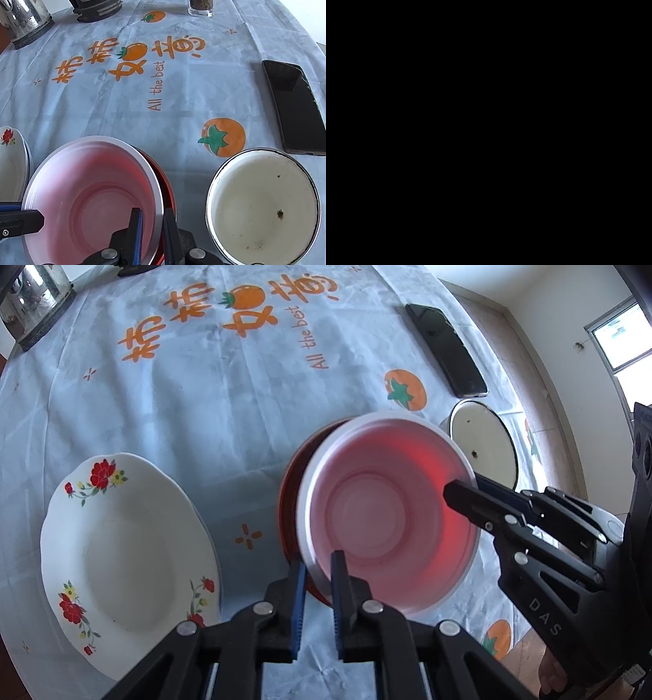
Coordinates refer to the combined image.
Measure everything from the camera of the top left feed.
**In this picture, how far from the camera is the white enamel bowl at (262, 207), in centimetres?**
about 18 centimetres

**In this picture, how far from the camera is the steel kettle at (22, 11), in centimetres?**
about 43 centimetres

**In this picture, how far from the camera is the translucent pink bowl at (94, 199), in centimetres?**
about 16 centimetres

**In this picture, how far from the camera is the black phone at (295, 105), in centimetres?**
about 23 centimetres

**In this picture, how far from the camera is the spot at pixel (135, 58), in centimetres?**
about 33 centimetres

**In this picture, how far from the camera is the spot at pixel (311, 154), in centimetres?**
about 20 centimetres

